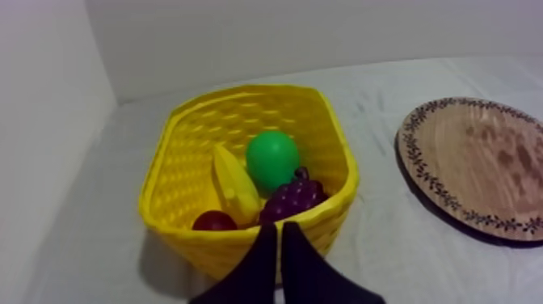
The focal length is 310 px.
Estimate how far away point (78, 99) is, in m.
0.523
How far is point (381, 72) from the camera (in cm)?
62.3
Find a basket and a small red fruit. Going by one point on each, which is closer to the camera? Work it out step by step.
Basket: pixel (225, 116), depth ≈ 41.0 cm
Small red fruit: pixel (213, 220), depth ≈ 30.3 cm
Depths: 30.3 < 41.0
Closer to the camera: small red fruit
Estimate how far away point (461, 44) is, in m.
0.646
